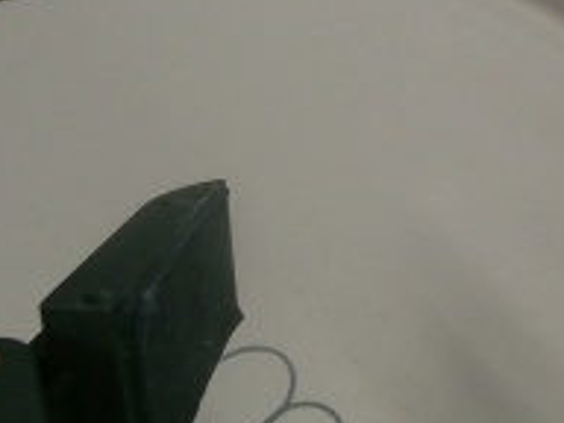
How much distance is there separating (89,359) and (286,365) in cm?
11.1

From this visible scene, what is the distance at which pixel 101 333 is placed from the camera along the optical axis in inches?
2.79

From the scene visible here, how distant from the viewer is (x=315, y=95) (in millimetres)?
238

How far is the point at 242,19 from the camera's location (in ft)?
0.911

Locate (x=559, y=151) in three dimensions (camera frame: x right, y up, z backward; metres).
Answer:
(0.088, 0.019, -0.191)

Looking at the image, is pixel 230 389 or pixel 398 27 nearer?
pixel 230 389

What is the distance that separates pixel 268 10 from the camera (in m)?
0.277

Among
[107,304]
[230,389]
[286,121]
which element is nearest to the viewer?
[107,304]

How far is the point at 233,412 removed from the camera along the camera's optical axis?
0.175 m

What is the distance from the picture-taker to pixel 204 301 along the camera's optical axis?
0.298ft

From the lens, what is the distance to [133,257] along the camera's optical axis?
0.080 m

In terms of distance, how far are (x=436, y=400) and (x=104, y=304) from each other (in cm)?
11.1

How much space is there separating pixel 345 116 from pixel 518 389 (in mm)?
115

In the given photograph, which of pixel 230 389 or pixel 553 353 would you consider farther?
pixel 230 389

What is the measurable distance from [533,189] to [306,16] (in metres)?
0.128

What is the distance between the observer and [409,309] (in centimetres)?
17.6

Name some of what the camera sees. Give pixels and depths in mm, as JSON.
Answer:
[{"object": "tray", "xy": [456, 98], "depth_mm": 217}]

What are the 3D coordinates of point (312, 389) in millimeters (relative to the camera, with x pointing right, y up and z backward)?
(9, -47, -171)
